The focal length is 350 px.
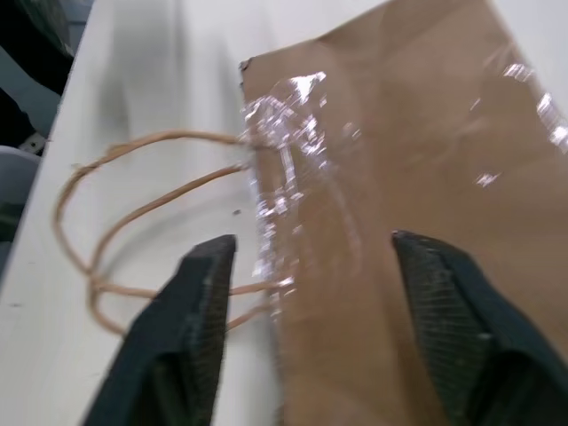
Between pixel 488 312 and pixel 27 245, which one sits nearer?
pixel 488 312

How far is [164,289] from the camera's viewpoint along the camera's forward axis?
0.236 feet

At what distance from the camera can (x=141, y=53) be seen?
28.1 cm

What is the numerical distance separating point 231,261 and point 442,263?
0.05m

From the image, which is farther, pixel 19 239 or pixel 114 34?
pixel 114 34

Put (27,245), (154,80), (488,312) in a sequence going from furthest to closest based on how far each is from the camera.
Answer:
(154,80), (27,245), (488,312)

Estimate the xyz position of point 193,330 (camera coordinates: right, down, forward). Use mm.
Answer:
(-16, 21, 64)

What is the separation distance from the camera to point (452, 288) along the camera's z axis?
0.228 feet

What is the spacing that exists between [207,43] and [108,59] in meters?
0.08

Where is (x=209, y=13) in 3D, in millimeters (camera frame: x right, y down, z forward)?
(-62, -179, 311)

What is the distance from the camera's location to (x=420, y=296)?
8.3 centimetres

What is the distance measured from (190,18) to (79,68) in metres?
0.10

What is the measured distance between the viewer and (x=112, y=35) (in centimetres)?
28.9

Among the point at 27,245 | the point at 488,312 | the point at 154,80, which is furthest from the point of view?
the point at 154,80

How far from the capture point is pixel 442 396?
0.07m

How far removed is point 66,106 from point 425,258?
0.27 meters

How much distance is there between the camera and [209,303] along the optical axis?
7.2 centimetres

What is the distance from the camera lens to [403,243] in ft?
0.31

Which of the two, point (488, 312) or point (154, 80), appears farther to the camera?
point (154, 80)

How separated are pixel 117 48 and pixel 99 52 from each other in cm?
1.4

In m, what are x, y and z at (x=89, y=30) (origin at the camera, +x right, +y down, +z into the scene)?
(-0.159, -0.153, 0.291)

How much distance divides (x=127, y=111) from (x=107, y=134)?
2.4 centimetres

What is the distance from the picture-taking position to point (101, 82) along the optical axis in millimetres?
263
